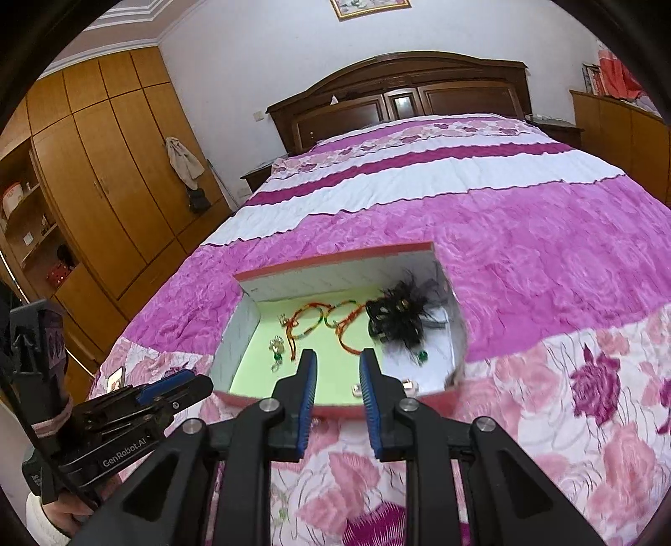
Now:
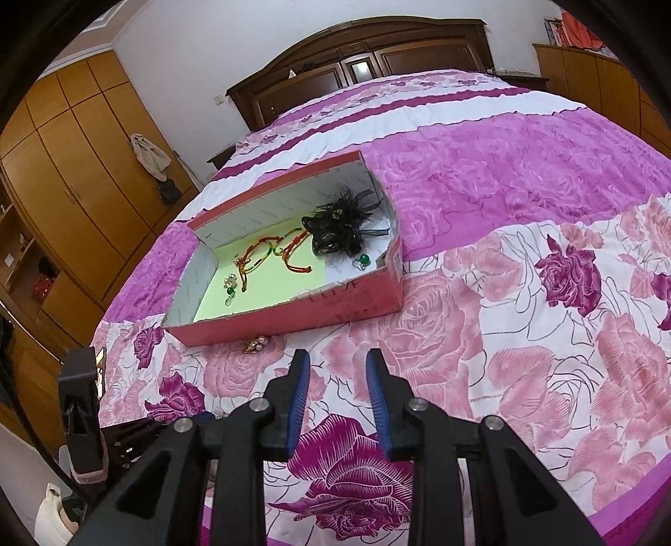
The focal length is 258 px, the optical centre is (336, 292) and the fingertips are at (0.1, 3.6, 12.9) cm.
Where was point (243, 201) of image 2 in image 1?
[299, 266]
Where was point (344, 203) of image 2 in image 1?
[407, 291]
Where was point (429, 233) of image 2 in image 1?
[484, 335]
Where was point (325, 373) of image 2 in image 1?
[380, 464]
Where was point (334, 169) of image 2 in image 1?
[403, 255]
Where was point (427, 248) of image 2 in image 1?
[481, 350]
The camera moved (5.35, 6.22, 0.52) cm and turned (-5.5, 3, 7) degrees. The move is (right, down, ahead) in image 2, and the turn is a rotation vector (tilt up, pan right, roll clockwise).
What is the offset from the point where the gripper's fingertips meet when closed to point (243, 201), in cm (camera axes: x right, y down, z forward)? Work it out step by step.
In image 1: (299, 266)
Lens distortion: too large to triangulate
Estimated depth ≈ 30.2 cm
Right of the camera ≈ -12.0 cm
Down from the camera ≈ -11.6 cm
Offset = (right, down, depth) − fingertips = (-12.0, -11.6, 30.2) − (0.1, 3.6, 12.9) = (-12.1, -15.2, 17.3) cm
If I closed now, would that point be between the fingertips? no
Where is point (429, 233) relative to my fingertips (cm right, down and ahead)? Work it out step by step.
In image 1: (484, 335)
Lens distortion: too large to triangulate
Estimated depth ≈ 24.5 cm
Right of the camera ≈ 9.4 cm
Down from the camera ≈ -5.9 cm
Offset = (right, down, depth) − fingertips = (9.4, -5.9, 24.5) − (0.1, 3.6, 12.9) = (9.3, -9.5, 11.6) cm
If I closed now, would that point be between the fingertips? no
